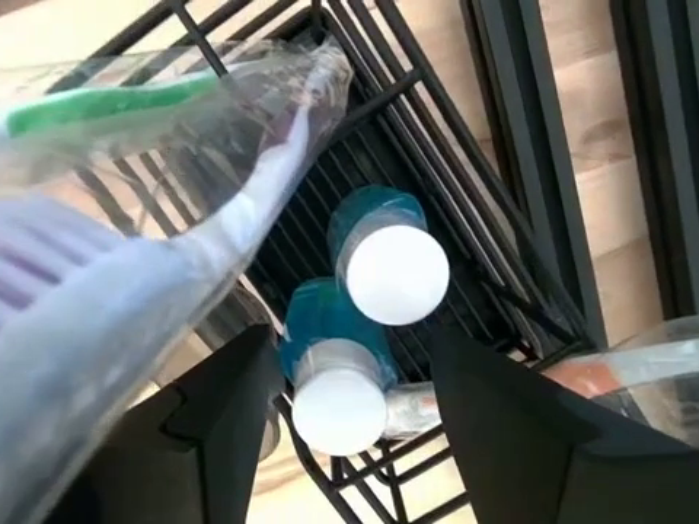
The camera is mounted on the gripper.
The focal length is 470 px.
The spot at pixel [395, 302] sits 4.1 in from the camera.
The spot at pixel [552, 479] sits 2.5 in from the camera.
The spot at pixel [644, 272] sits 8.6 in from the camera.
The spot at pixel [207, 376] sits 3.0 in from the camera.
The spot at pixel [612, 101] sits 8.0 in from the camera.
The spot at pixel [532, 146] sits 7.3 in from the camera.
